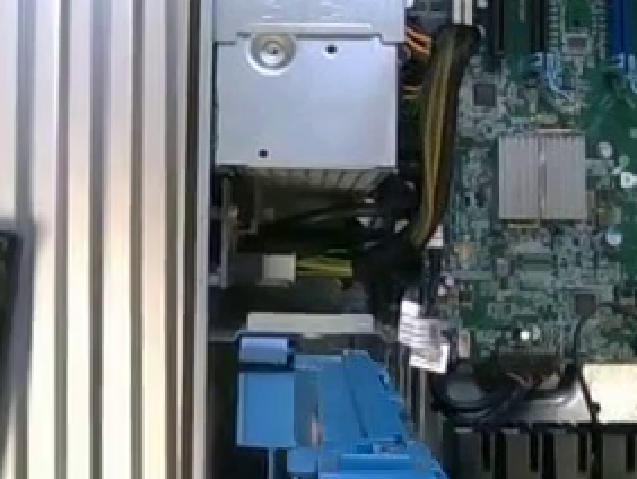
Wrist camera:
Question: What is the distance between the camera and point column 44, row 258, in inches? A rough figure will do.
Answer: Estimated at 18 inches.

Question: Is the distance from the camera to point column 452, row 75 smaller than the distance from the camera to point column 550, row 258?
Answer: Yes

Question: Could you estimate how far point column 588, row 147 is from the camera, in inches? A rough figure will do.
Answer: Looks like 18 inches.

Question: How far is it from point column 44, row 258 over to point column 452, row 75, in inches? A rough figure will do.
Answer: They're about 9 inches apart.

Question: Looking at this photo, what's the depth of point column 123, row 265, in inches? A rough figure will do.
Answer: About 18 inches from the camera.

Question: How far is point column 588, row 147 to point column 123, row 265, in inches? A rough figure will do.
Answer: Around 10 inches, point to point.

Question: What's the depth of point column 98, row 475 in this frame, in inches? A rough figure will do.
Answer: It's 19 inches away.

